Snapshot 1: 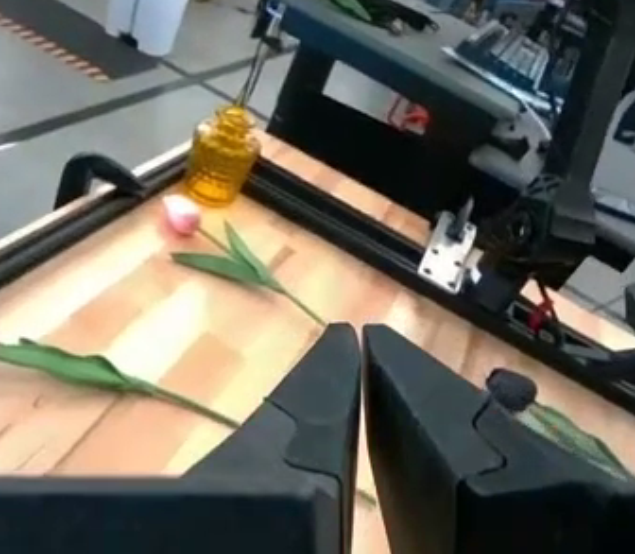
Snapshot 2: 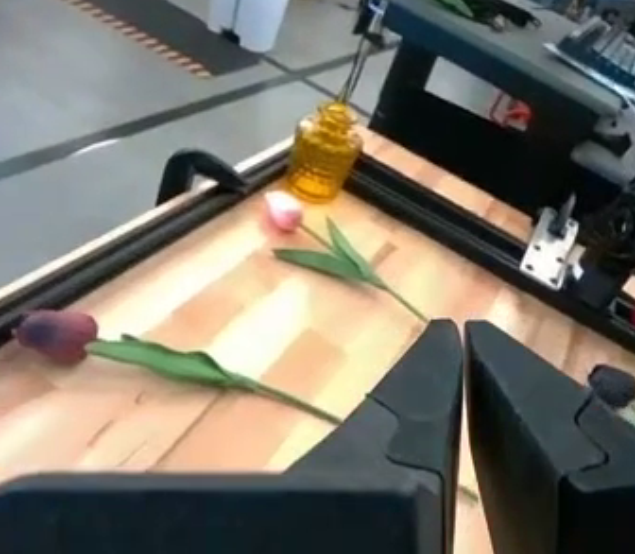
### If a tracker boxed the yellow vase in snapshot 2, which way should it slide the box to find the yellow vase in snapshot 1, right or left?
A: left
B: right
A

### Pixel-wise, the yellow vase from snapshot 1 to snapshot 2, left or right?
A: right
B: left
A

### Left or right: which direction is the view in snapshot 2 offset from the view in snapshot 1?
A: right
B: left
B

